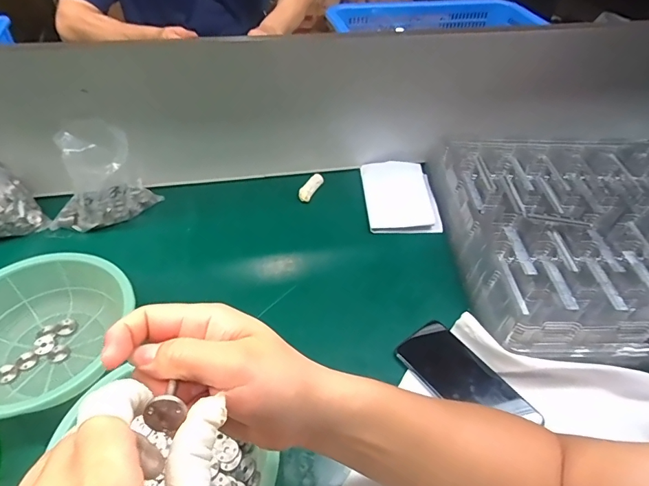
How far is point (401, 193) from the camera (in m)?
0.662
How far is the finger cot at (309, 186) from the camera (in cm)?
67.9
